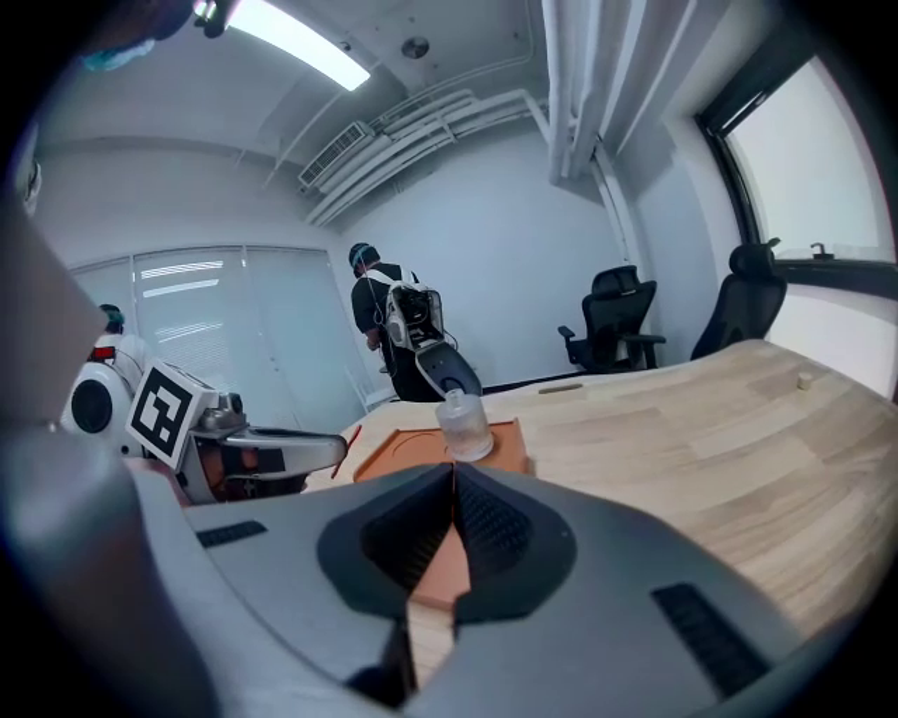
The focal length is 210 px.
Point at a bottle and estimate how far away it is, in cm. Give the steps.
Position in the image: (466, 432)
Edge pixels: (442, 432), (486, 417)
Span in the image = sqrt((486 - 442)^2 + (432 - 417)^2) = 46 px
True span: about 6.2 cm
Depth = focal length * true span / span in the image = 210 * 6.2 / 46 = 28.3 cm
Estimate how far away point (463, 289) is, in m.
2.15
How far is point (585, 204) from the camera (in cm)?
150.7
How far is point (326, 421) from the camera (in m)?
2.04
